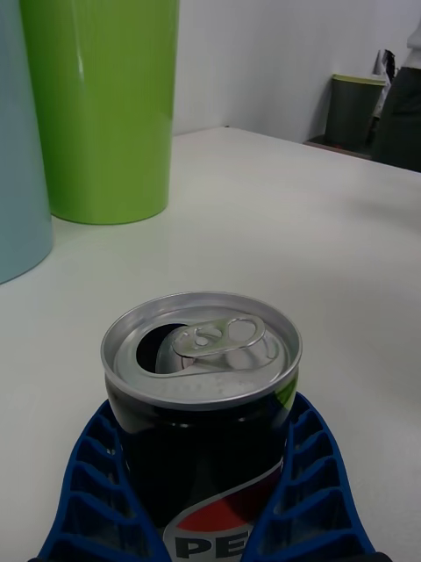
Relative to the camera, is pixel (16, 141) nearer than pixel (387, 266)? (Y/N) Y
Is pixel (390, 183) at less than 300 mm from the camera? (Y/N) N
Of pixel (280, 63) and pixel (251, 255), which is a longer way from the camera? Pixel (280, 63)
Which is nearer in depth, pixel (181, 6) or pixel (402, 22)? Pixel (181, 6)
